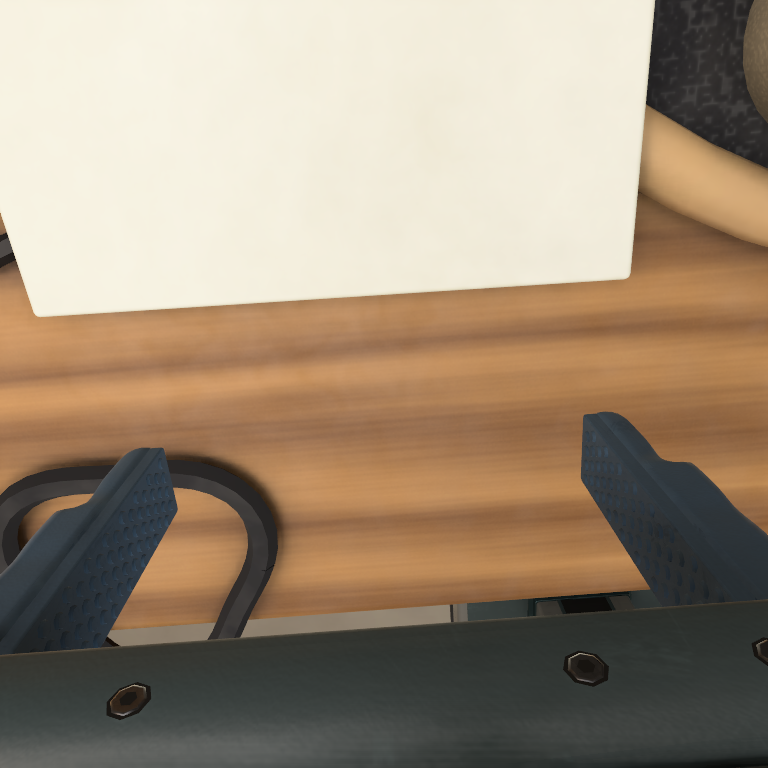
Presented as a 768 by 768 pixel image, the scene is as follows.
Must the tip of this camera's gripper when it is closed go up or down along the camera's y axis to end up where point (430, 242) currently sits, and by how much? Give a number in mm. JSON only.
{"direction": "up", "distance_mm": 101}

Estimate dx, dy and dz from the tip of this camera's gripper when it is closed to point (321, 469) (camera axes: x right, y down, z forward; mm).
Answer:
(-43, 41, 271)

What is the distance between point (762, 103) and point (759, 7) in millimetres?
48

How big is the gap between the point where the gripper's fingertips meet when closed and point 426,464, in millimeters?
276

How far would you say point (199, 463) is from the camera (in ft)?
1.37

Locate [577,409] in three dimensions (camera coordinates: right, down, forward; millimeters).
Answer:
(136, 18, 421)

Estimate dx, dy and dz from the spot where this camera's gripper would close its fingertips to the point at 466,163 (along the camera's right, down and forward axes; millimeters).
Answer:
(47, -139, 158)

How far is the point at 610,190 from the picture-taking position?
32.3cm

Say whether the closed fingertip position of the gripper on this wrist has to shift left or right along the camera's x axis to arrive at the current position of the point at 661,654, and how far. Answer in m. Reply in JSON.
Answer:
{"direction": "right", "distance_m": 0.033}

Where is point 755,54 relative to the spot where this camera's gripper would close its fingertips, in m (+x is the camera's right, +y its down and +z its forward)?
(0.203, -0.199, 0.161)

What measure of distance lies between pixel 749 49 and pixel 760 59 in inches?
0.48

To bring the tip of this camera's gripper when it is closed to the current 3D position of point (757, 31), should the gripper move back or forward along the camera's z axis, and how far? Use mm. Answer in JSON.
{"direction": "forward", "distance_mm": 157}

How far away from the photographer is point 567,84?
30.3 centimetres

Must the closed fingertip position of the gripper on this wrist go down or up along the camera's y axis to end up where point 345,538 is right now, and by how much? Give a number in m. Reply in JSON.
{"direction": "down", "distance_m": 0.096}

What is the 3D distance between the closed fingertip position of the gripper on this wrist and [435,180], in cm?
21.2

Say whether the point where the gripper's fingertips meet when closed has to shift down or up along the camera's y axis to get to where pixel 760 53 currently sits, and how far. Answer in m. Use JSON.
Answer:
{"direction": "up", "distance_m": 0.198}

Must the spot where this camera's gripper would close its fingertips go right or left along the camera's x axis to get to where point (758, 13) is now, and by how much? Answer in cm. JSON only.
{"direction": "right", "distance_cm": 20.2}

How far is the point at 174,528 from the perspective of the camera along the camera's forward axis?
449 millimetres

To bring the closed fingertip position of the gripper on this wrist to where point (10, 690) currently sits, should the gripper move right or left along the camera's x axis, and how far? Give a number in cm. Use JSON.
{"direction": "left", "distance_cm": 4.1}
